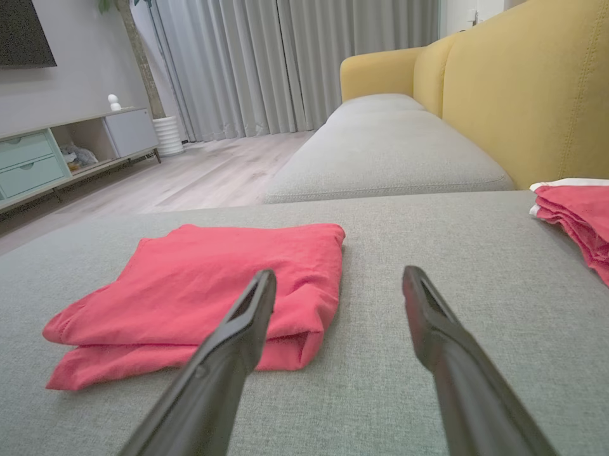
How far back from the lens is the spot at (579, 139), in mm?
484

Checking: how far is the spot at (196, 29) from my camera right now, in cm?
357.3

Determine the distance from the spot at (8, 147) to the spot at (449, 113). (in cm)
232.6

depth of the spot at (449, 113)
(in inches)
52.0

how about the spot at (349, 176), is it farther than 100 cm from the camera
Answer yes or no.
no

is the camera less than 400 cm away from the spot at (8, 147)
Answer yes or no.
yes

